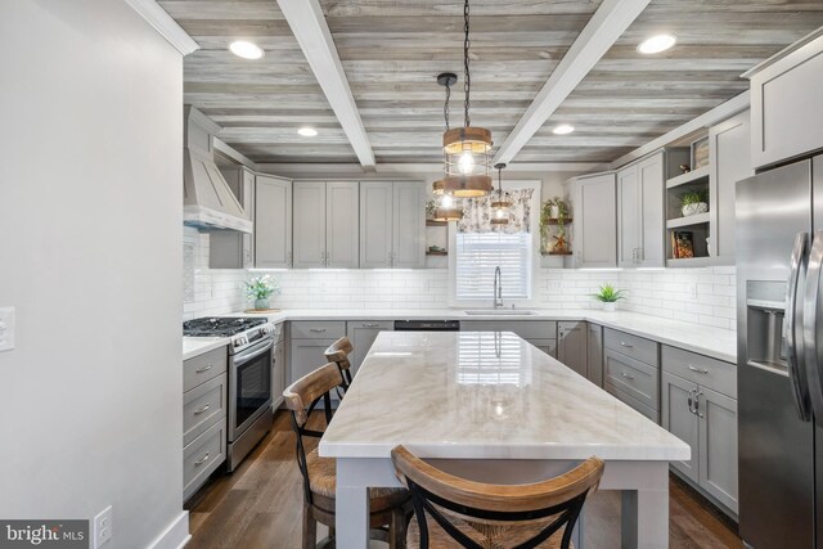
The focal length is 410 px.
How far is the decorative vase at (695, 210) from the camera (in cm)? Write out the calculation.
Opposite edges: (681, 211), (707, 206)
Actual span ≈ 19.7 cm
Span in pixels = sqrt((707 - 681)^2 + (211 - 206)^2) = 26 px
Depth = focal length * actual span / span in pixels = 410 * 19.7 / 26 = 310.7 cm
